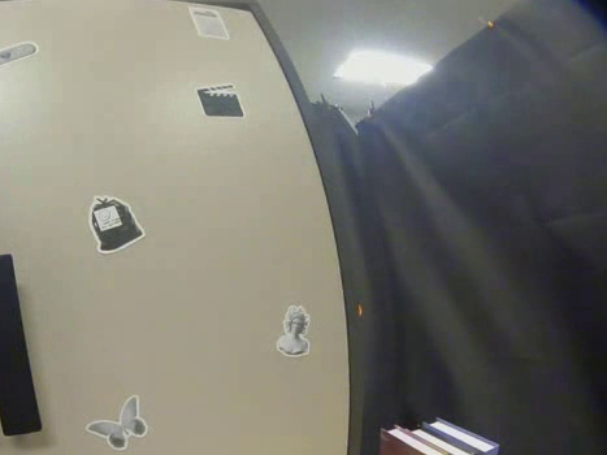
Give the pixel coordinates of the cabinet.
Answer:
(157,295)

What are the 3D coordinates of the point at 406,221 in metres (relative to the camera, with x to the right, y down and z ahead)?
(0.363, -0.041, 1.471)

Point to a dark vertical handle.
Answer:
(5,345)

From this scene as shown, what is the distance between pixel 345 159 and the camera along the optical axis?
165.7 cm

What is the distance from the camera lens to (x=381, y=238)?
5.045 ft

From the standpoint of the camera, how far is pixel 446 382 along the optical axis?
3.838 feet

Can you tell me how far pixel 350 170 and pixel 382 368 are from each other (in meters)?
0.806

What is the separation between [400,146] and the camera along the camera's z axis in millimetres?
1541

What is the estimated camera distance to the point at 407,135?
1.518 m

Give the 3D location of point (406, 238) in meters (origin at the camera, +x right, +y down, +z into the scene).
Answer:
(0.359, 0.023, 1.459)

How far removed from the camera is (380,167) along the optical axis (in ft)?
5.335

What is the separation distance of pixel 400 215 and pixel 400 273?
230 millimetres

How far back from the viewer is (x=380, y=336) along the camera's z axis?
4.474ft

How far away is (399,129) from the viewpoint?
1.555m
